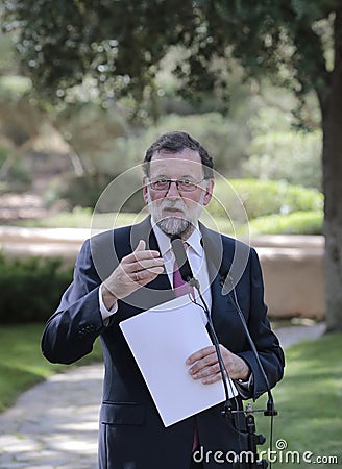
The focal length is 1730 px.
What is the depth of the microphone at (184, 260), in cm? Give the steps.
Edges: (172, 235), (192, 286)
Actual span across the line of sight ≈ 14.0 cm
Span in the image = sqrt((192 - 172)^2 + (286 - 235)^2) = 55 px
Depth = focal length * actual span / span in the image = 1730 * 14.0 / 55 = 440.4 cm
